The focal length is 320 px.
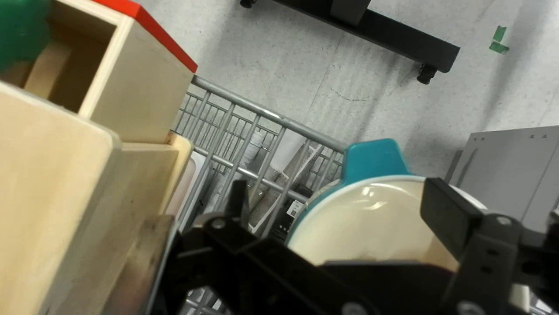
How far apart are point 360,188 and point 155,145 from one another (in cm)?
11.9

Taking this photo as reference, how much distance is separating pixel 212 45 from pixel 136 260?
0.92 m

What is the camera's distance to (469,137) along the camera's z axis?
0.85 m

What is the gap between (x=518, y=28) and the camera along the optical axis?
0.90 metres

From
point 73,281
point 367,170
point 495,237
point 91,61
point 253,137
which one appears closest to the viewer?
point 495,237

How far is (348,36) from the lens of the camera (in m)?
0.92

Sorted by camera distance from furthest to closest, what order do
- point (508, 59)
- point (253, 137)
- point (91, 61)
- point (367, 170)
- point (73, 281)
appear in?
point (508, 59) → point (253, 137) → point (91, 61) → point (367, 170) → point (73, 281)

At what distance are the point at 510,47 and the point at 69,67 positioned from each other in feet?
3.52

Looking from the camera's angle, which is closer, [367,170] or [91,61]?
[367,170]

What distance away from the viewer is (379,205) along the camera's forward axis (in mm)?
192

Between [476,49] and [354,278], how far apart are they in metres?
1.03

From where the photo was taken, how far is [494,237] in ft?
0.34

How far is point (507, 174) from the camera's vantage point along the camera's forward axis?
64.2cm

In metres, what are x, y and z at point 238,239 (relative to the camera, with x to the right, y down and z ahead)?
(-0.013, 0.027, 0.104)

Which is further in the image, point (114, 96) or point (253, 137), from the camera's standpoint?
point (253, 137)

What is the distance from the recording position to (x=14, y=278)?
12.0 centimetres

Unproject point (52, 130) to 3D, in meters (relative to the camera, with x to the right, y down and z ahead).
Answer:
(-0.085, -0.010, 0.120)

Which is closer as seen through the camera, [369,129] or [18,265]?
[18,265]

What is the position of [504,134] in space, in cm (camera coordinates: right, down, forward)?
(49.7, -4.9, 70.5)

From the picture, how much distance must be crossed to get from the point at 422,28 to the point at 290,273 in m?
1.00

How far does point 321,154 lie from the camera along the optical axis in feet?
2.71

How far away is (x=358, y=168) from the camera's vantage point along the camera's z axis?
0.17m

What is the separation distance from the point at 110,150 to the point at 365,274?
99 mm
